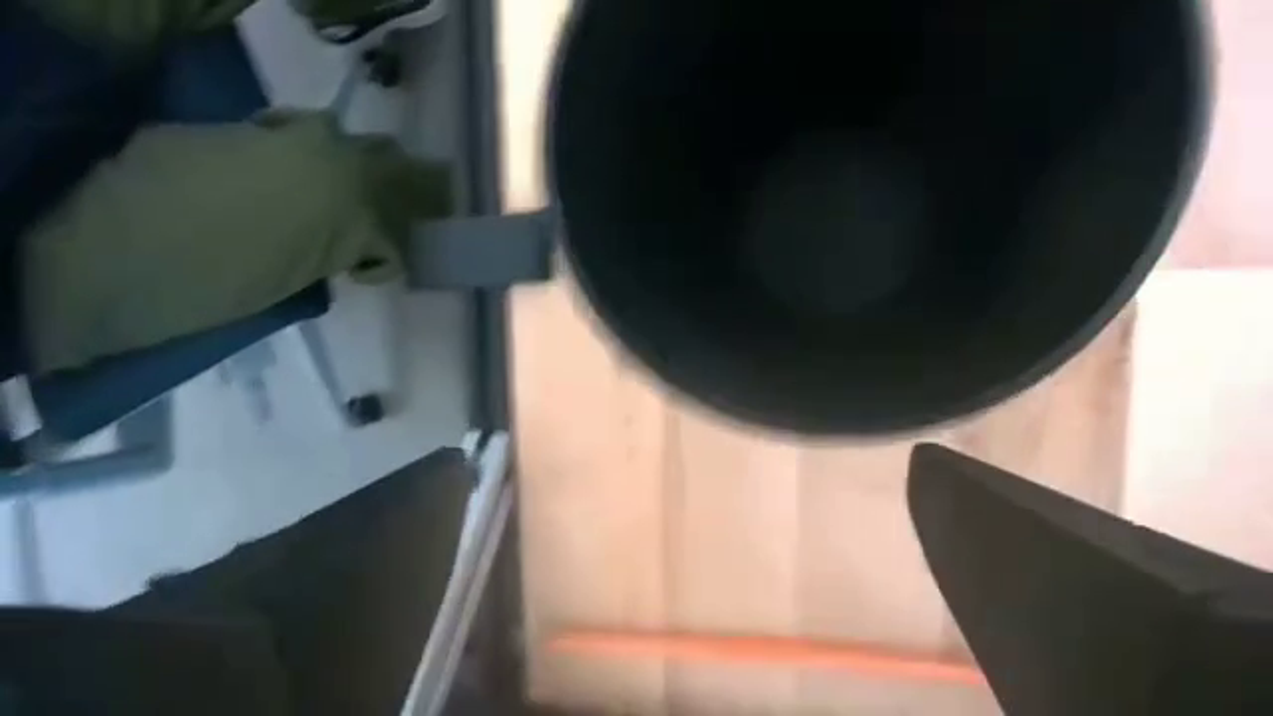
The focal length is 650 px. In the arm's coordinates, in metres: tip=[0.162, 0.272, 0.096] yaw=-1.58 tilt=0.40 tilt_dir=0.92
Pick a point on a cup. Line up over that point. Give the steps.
Cup: at (876, 199)
Where the gripper would land: (772, 380)
Offset right in the picture ~ 0.029 m
Offset up in the picture ~ 0.058 m
Picture right, in the arm's axes = (cos(yaw), sin(yaw)) = (cos(-1.58), sin(-1.58)) = (-0.009, -1.000)
Picture up, in the arm's axes = (-sin(yaw), cos(yaw)) = (1.000, -0.009)
Move = offset right * picture right + offset up * picture up = 0.029 * (-0.009, -1.000) + 0.058 * (1.000, -0.009) = (0.058, -0.030) m
New position = tip + move = (0.162, 0.272) + (0.058, -0.030) = (0.220, 0.242) m
Length of the move = sqrt(0.058**2 + (-0.030)**2) = 0.065 m
Lined up before the move (within 0.02 m)? 0.065 >= 0.02, so no
